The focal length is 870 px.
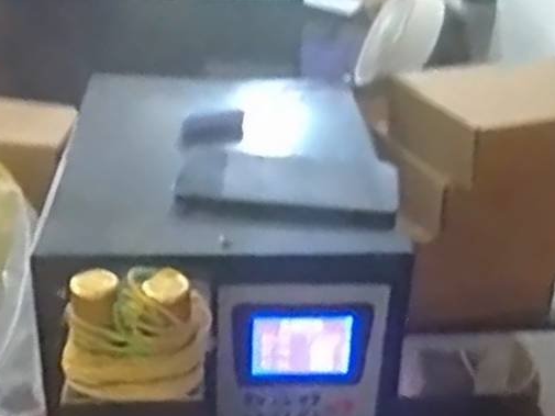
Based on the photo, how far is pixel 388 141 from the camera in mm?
985

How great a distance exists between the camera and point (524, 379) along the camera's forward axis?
1662 mm

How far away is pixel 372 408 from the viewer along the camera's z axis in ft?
1.930

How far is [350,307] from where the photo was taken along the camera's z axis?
54.9cm

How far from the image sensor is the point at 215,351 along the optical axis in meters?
0.559

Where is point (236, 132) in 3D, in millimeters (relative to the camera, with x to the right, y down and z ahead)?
(-31, -58, 660)

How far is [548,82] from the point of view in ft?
2.980

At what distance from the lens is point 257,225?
54.1 centimetres

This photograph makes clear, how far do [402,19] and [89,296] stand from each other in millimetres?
1473

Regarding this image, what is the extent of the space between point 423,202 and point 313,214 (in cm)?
40.2

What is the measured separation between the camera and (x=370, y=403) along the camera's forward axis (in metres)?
0.586

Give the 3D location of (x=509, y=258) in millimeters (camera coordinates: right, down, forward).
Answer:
(259, 56, 962)

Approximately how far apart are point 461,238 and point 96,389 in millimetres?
590

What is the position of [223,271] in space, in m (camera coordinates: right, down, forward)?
(-0.032, 0.038, 0.526)

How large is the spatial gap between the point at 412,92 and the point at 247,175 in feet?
1.350

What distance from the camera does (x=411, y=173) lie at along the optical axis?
3.088ft
